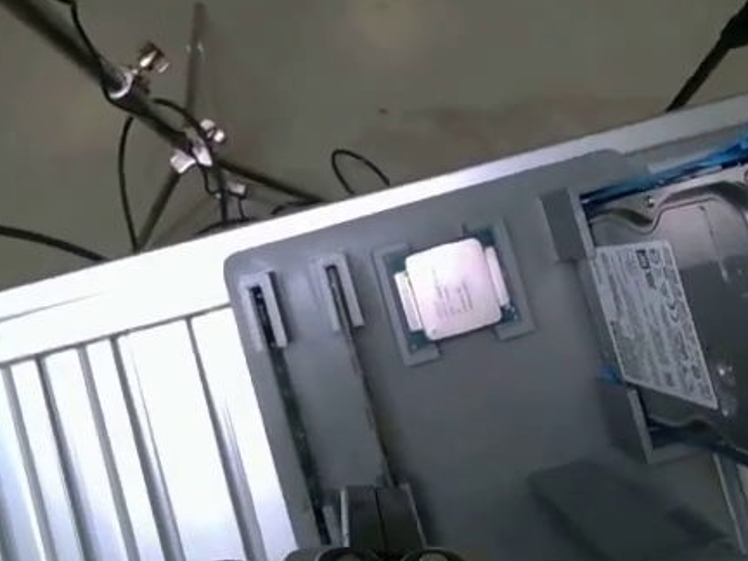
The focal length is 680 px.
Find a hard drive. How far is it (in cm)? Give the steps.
Position in the image: (695, 329)
Edge pixels: (663, 187), (746, 462)
Span in the image = sqrt((746 - 663)**2 + (462 - 187)**2) = 287 px
Real span ~ 9.7 cm
Distance = focal length * real span / span in the image = 680 * 9.7 / 287 = 23.0 cm
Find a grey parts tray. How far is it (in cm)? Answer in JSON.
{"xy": [527, 426], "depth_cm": 33.0}
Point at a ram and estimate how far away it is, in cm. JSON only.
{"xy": [366, 400], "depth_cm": 33.0}
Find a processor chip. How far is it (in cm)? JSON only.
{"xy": [457, 291], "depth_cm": 32.0}
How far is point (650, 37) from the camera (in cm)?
122.2
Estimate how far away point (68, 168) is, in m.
1.211
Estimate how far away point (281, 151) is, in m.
1.207
